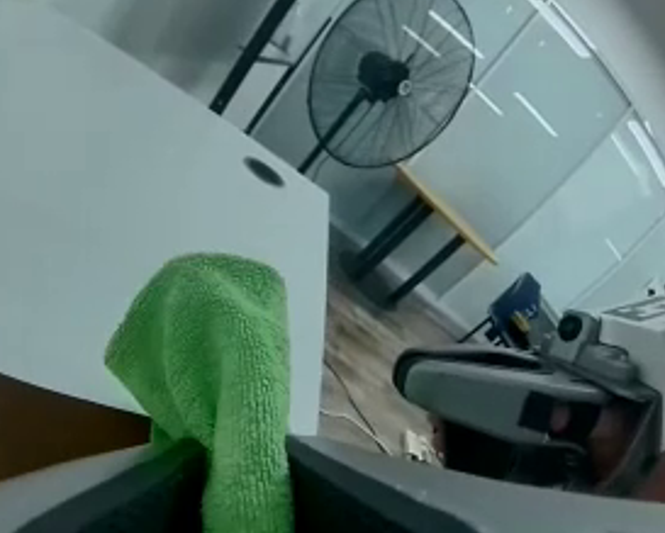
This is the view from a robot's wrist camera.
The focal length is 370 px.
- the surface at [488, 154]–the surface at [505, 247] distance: 79.3 centimeters
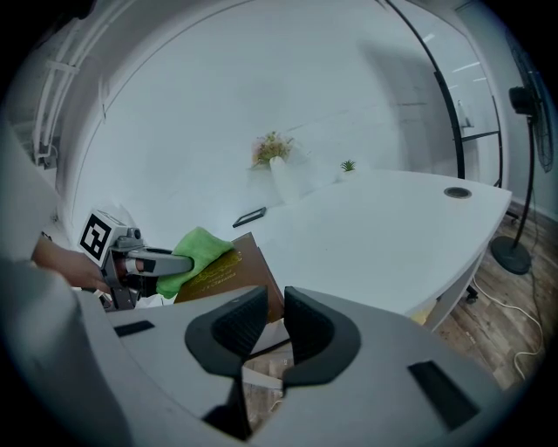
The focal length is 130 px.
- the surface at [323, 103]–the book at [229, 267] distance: 75.2 centimeters
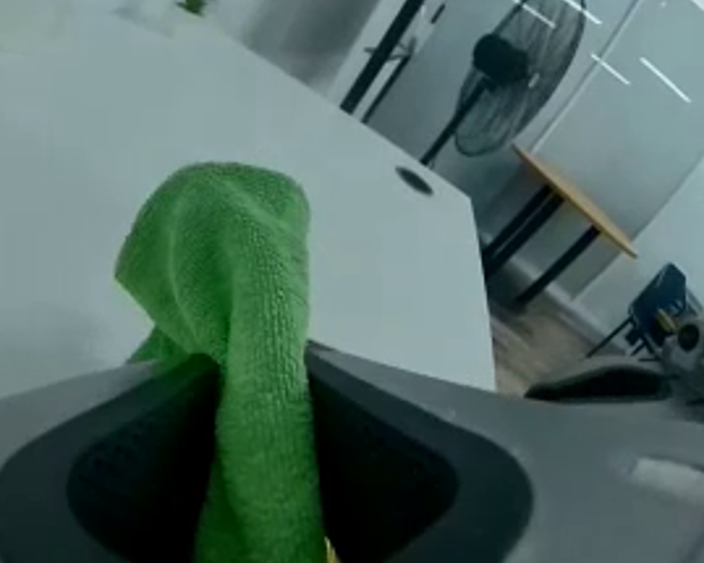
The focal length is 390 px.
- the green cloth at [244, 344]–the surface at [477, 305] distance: 36.1 centimeters
